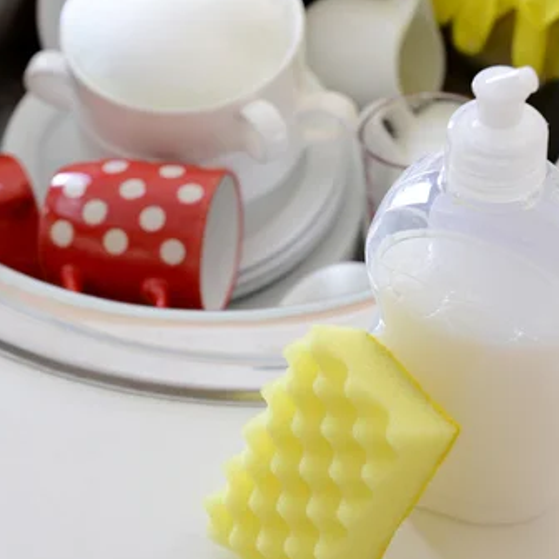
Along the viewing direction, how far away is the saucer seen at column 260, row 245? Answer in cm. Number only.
87.8
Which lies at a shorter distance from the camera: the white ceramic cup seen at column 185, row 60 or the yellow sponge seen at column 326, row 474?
yellow sponge
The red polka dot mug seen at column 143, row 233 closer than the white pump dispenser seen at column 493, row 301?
no
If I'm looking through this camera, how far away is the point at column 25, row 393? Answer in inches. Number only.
28.5
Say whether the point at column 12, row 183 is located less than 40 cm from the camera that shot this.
no
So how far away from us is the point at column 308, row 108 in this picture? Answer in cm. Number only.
87.0
